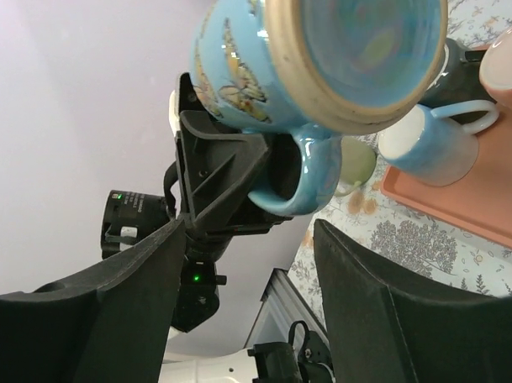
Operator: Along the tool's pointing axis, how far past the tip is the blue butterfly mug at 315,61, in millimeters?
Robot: 18 millimeters
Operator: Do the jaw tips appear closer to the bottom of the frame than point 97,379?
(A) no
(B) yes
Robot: (A)
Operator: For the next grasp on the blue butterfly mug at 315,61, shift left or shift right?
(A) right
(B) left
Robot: (A)
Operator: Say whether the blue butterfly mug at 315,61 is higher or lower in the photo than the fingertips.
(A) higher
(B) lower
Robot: (A)
